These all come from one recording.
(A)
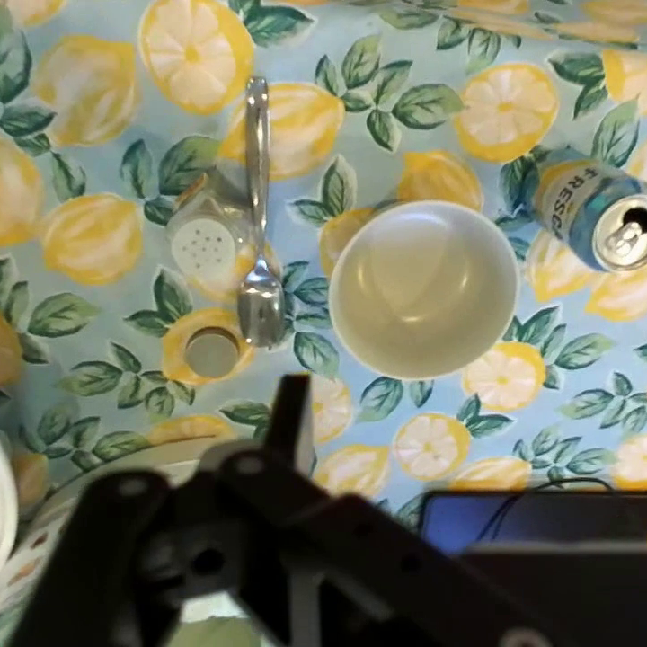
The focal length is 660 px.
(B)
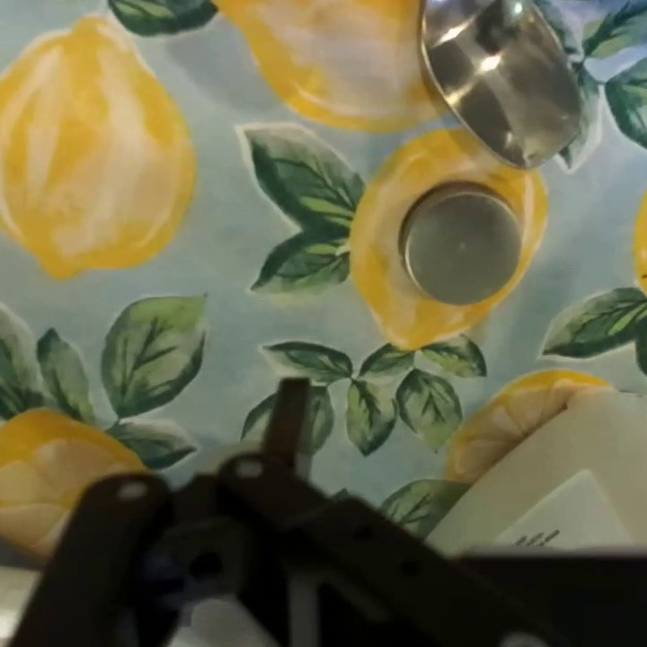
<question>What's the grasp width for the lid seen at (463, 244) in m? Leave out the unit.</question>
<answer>0.04</answer>
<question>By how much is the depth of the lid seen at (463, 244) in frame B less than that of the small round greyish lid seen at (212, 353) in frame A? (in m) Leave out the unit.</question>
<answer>0.32</answer>
